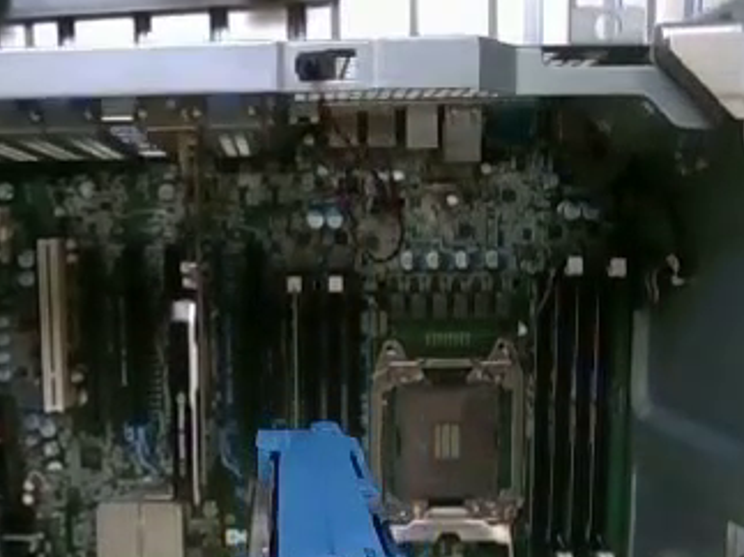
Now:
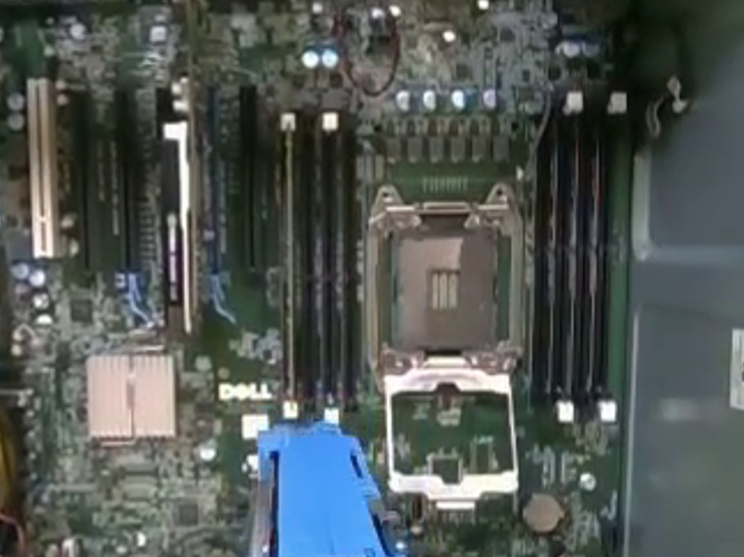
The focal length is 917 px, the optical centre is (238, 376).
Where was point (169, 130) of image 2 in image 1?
[178, 308]
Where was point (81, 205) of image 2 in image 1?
[91, 358]
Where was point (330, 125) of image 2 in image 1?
[336, 288]
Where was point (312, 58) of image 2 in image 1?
[317, 219]
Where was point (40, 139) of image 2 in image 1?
[50, 297]
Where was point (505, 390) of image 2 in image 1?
[506, 539]
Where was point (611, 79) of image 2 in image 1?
[611, 240]
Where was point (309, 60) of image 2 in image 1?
[314, 221]
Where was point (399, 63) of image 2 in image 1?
[403, 223]
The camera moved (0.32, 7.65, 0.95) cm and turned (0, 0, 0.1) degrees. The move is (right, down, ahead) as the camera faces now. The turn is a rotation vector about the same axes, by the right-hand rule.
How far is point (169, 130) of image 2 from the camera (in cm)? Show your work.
Same point in image 1: (178, 308)
Lens distortion: small
With the camera's turn undone = (178, 308) rotated by (0, 0, -0.1) degrees = (178, 308)
Disparity in y = 308 - 130 = 178 px
Pixels from centre = 308 - 376 = -68 px
Depth = (focal length · move down - pixels from centre · move ahead) / disparity = (917 · 7.65 - (-68) · 0.95) / 178 = (7015.05 - (-64.6)) / 178 = 7079.65 / 178 = 39.8 cm
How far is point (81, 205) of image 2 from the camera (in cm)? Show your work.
Same point in image 1: (91, 358)
Lens distortion: small
With the camera's turn undone = (91, 358) rotated by (0, 0, -0.1) degrees = (91, 358)
Disparity in y = 358 - 205 = 153 px
Pixels from centre = 358 - 376 = -18 px
Depth = (focal length · move down - pixels from centre · move ahead) / disparity = (917 · 7.65 - (-18) · 0.95) / 153 = (7015.05 - (-17.1)) / 153 = 7032.15 / 153 = 46.0 cm
